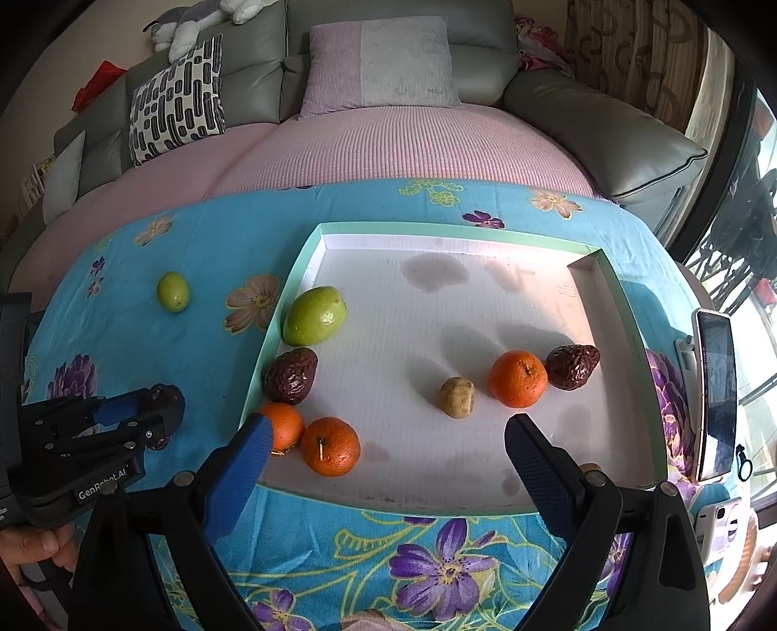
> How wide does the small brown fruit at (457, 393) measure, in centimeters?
I'd say 2.2 cm.
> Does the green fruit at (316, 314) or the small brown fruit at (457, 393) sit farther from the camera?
The green fruit, it's more distant.
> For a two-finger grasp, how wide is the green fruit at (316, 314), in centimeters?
Roughly 5.1 cm.
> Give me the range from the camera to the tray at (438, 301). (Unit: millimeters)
It's roughly 247 mm from the lens.
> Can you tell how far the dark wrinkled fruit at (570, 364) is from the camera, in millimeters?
Estimated at 175 mm.
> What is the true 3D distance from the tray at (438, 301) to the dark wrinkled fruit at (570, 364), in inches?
4.7 in or so.
